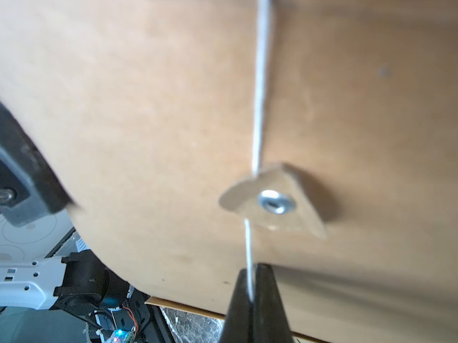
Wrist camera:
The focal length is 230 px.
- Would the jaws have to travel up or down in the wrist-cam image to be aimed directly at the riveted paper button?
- Up.
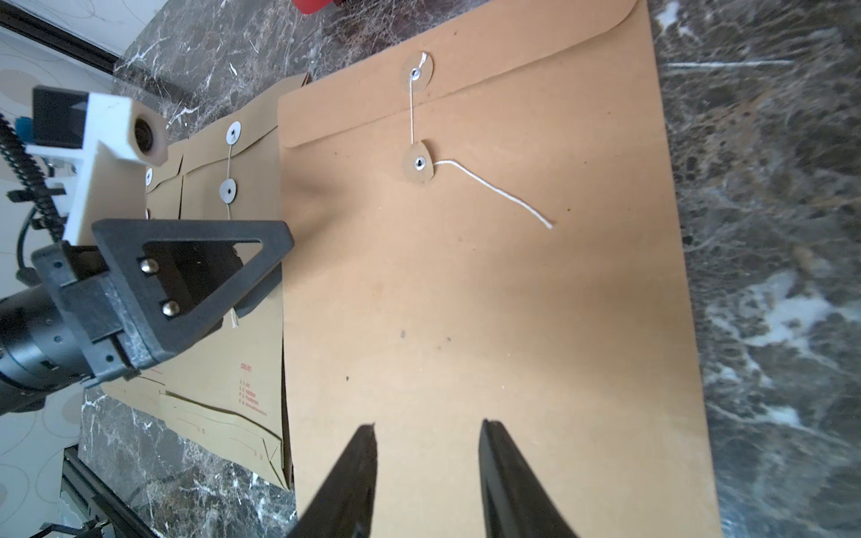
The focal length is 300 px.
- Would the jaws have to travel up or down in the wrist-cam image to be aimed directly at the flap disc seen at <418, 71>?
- Up.
